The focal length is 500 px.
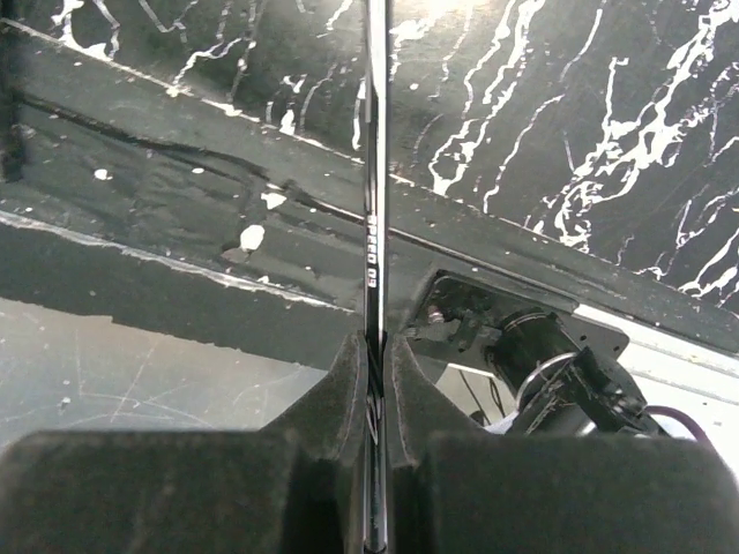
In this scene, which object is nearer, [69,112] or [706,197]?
[69,112]

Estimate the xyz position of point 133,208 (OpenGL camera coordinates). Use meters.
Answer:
(-0.139, 0.041, -0.298)

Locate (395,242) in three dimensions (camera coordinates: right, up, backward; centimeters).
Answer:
(1.8, 2.3, -34.4)

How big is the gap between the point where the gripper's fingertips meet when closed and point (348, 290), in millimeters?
205

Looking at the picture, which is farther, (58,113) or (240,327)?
(240,327)

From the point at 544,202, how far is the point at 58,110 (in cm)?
30.2

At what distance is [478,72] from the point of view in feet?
0.972

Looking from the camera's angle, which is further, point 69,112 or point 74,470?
point 69,112

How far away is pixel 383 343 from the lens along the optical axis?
0.441ft

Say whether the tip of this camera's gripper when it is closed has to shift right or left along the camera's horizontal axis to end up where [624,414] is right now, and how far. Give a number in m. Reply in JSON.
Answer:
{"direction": "right", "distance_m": 0.135}

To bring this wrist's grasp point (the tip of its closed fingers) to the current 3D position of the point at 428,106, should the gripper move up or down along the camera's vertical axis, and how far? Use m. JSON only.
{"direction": "up", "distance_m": 0.124}

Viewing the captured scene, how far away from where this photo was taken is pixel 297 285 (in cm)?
34.3

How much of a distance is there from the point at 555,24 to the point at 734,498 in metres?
0.320

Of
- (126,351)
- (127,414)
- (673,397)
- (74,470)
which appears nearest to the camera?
(74,470)

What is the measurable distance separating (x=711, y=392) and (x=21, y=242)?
60.4cm

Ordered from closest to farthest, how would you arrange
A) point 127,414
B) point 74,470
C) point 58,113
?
point 74,470
point 58,113
point 127,414

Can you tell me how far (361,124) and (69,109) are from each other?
0.159m

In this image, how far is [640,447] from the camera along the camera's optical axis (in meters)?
0.033

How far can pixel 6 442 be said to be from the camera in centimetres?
35.4

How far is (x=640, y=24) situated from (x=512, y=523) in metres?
0.357

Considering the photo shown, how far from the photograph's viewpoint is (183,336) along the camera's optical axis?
1.121ft

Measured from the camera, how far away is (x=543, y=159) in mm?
332

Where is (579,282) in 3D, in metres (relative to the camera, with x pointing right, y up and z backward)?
(0.169, -0.004, -0.396)

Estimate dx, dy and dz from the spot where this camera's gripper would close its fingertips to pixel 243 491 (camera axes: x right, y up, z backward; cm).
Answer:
(-1.1, 0.8, 11.7)

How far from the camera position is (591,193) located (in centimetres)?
35.2

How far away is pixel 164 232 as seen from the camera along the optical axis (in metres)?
0.308

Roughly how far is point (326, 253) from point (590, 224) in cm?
19.6
